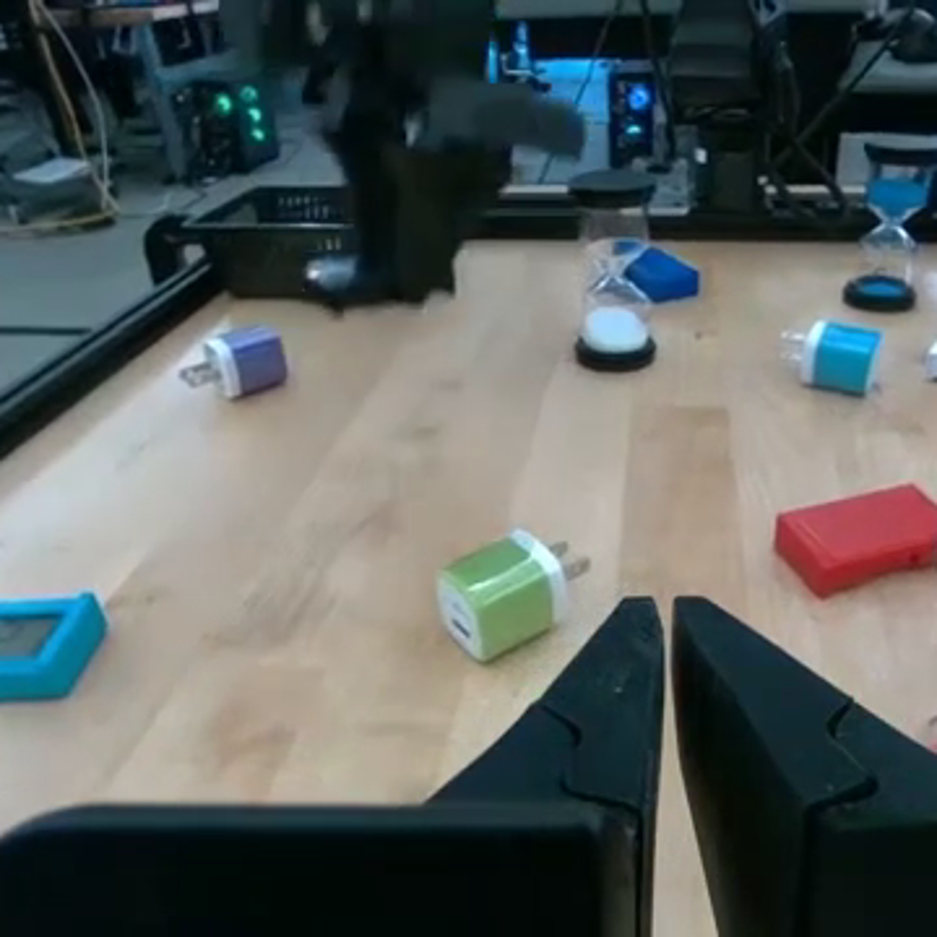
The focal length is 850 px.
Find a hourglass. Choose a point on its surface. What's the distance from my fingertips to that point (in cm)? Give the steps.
Where the fingertips would meet: pixel (657, 625), depth ≈ 11.0 cm
Hourglass: pixel (904, 165), depth ≈ 49.4 cm
Forward = object depth - fingertip depth = 49.4 - 11.0 = 38.4 cm
Right of the fingertips ≈ 18.1 cm
Down from the fingertips ≈ -20.3 cm
Straight-line distance = √(forward² + right² + down²) = √(38.4² + 18.1² + (-20.3)²) = 47.1 cm
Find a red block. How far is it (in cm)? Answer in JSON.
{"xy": [860, 537], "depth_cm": 30.7}
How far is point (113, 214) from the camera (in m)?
3.57
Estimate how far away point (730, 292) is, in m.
0.57
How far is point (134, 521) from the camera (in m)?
0.36
